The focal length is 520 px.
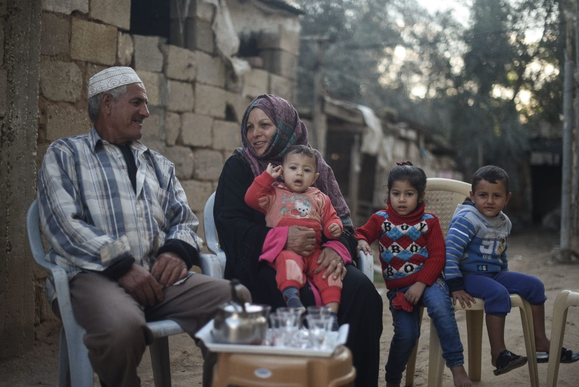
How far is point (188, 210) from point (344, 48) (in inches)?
541

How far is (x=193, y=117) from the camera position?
5.75 m

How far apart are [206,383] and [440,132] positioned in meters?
18.5

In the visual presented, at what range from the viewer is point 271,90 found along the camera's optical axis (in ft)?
23.2

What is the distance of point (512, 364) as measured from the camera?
2.65 m

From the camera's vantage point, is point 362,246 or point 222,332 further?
point 362,246

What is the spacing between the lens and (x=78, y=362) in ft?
7.23

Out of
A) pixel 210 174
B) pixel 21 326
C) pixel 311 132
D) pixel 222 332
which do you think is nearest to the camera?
pixel 222 332

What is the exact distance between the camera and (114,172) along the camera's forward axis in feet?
8.10

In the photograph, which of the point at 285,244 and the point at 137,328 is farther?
the point at 285,244

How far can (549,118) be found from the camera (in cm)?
1291

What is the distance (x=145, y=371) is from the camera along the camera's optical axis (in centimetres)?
347

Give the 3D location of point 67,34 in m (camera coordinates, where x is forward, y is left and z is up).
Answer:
(4.07, 1.72, 1.23)

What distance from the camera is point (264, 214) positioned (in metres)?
2.84

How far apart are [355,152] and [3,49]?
837 cm

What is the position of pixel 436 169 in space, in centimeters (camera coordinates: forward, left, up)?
(1565, -439, 73)

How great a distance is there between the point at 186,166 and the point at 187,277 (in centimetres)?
334

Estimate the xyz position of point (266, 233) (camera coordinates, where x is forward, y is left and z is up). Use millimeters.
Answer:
(2623, 117, -198)

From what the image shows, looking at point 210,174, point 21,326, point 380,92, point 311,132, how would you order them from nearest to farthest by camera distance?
point 21,326 → point 210,174 → point 311,132 → point 380,92

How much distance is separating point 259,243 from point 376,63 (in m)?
17.8

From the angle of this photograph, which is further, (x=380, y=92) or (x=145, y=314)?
(x=380, y=92)

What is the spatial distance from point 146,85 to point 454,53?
11674 mm

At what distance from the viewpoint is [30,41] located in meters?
3.47
